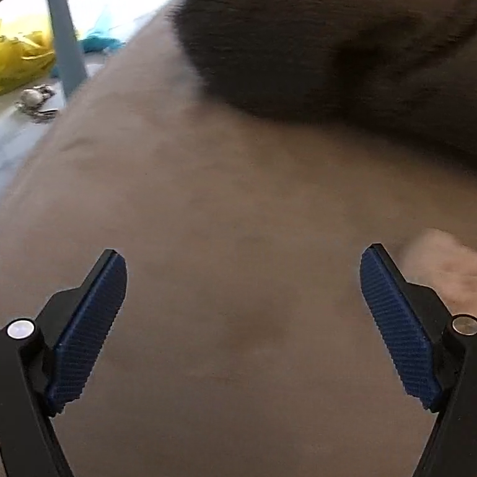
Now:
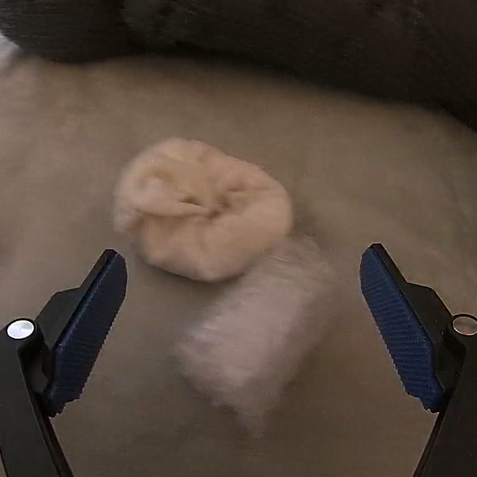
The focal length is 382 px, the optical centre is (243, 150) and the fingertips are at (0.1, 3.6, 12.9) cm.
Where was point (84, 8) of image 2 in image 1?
[319, 77]
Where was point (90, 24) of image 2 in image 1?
[311, 90]
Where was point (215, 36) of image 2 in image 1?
[441, 131]
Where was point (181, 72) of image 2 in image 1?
[380, 148]
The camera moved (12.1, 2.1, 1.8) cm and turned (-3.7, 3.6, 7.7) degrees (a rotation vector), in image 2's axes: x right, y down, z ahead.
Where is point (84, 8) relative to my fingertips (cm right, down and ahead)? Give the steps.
Match in image 1: (319, 77)
Lens distortion: too large to triangulate
Depth ≈ 20.4 cm
Right of the camera ≈ -9.6 cm
Down from the camera ≈ -8.5 cm
From the fingertips = (right, down, depth) - fingertips = (-9.6, -8.5, 20.4) - (0.1, 3.6, 12.9) = (-9.7, -12.1, 7.5) cm
Between the fingers? no
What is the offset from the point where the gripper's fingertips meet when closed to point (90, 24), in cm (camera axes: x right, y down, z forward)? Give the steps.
Match in image 1: (311, 90)
Lens distortion: too large to triangulate
Depth ≈ 21.4 cm
Right of the camera ≈ -9.5 cm
Down from the camera ≈ -7.8 cm
From the fingertips = (right, down, depth) - fingertips = (-9.5, -7.8, 21.4) - (0.1, 3.6, 12.9) = (-9.6, -11.4, 8.5) cm
Between the fingers? no
